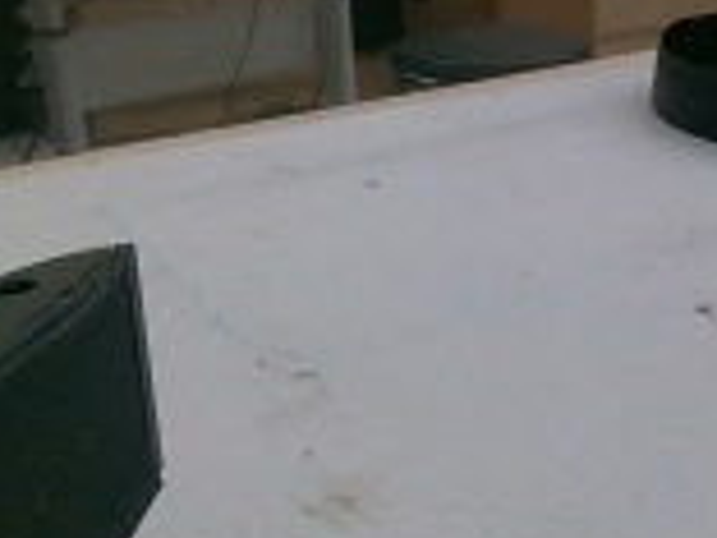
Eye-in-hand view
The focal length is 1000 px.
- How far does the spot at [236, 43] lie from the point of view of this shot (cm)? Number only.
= 190.6
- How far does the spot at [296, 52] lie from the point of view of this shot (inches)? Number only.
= 76.5
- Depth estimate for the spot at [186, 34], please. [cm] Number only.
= 186.8
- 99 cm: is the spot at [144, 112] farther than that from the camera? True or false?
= True
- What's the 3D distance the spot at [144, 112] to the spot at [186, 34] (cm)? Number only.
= 16.1
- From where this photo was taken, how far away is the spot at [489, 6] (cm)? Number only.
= 210.6
